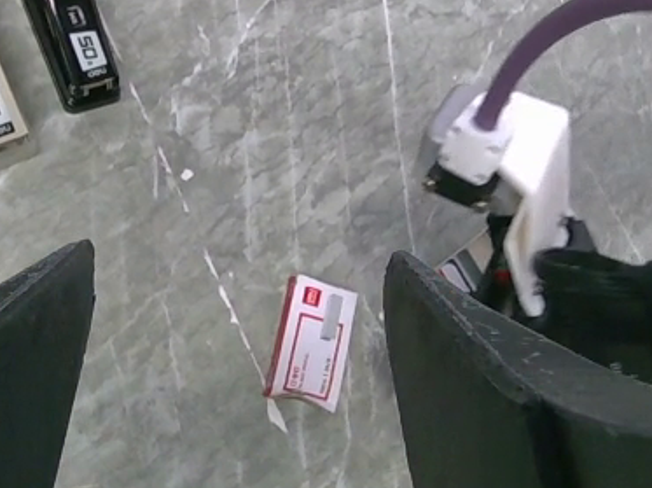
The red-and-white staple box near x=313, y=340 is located 9.5 in from the end effector's fingertips.
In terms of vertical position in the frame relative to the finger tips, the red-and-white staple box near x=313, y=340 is further down.
